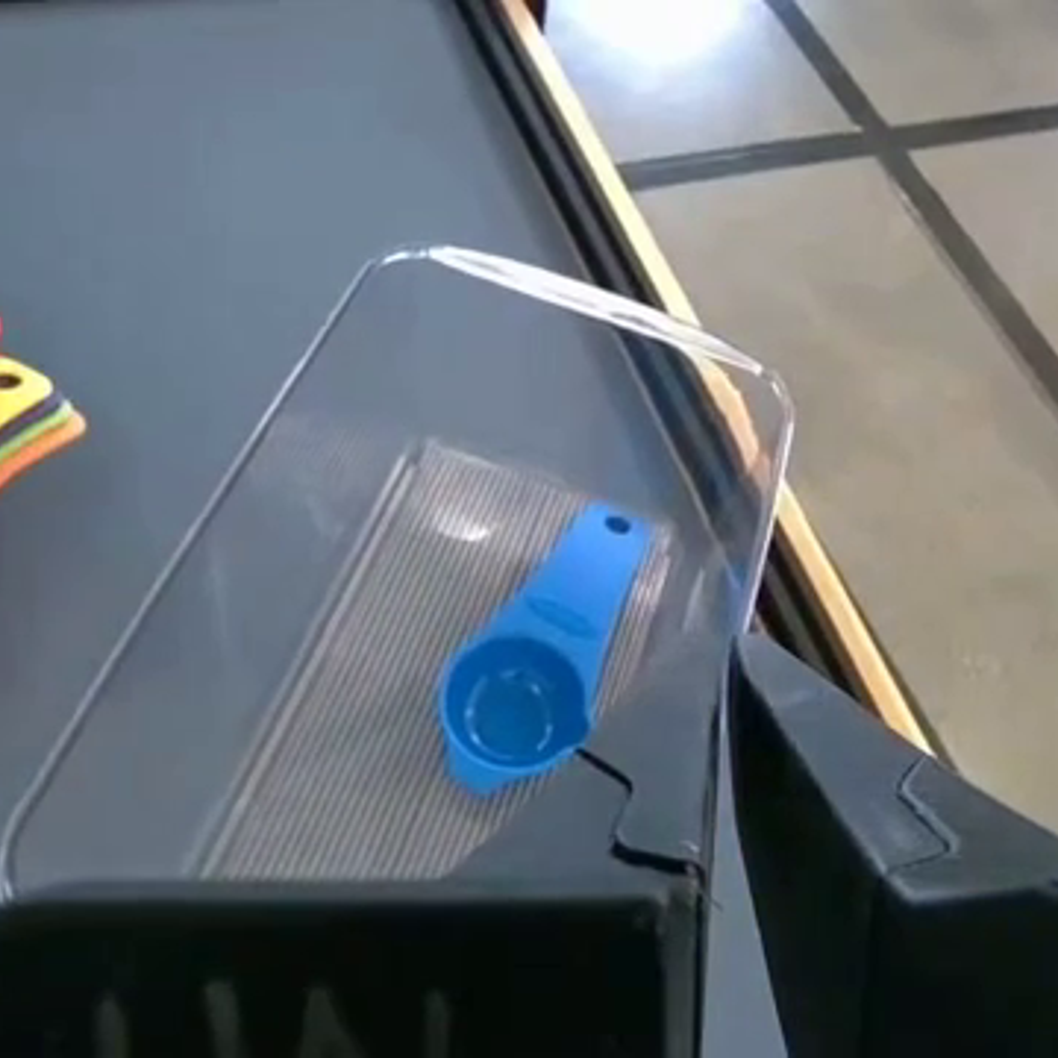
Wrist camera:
**What's the blue measuring cup's width?
a: 7 centimetres b: 4 centimetres**
b

**The length of the blue measuring cup is what?
a: 5 centimetres b: 11 centimetres c: 2 centimetres d: 23 centimetres**
b

**Say the depth of the blue measuring cup.
a: 9 centimetres b: 17 centimetres c: 33 centimetres**
c

